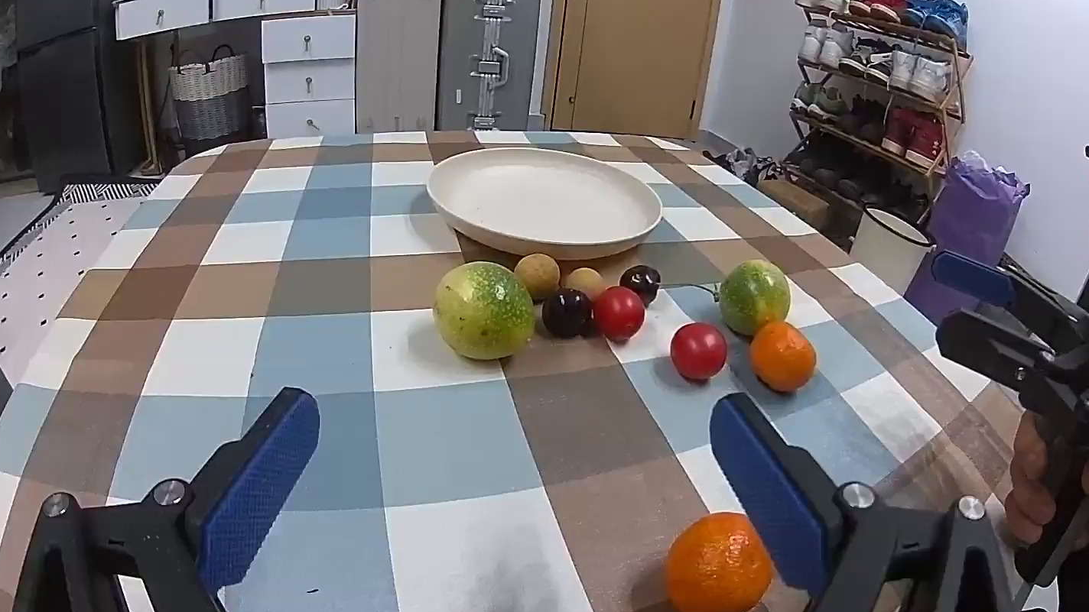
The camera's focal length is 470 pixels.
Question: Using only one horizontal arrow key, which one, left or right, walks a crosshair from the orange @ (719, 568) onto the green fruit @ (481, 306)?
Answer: Left.

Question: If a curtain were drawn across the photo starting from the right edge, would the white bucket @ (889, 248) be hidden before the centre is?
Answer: Yes.

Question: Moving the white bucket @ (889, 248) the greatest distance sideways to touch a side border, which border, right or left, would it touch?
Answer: Left.

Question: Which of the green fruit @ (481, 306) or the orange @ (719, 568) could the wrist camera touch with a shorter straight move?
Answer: The orange.

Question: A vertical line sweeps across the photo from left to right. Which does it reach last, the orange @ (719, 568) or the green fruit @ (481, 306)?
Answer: The orange.

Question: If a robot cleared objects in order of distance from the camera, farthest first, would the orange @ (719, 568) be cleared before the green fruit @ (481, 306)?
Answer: No.

